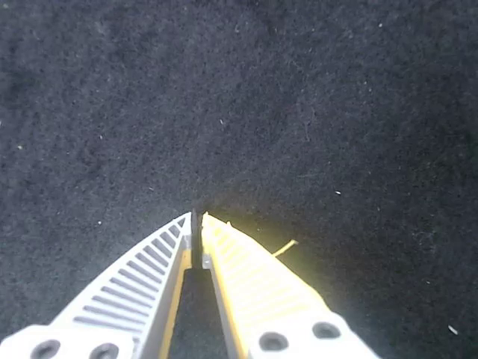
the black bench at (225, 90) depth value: 5.0 inches
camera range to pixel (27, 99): 5.0 inches
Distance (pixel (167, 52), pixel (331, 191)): 3.1 inches
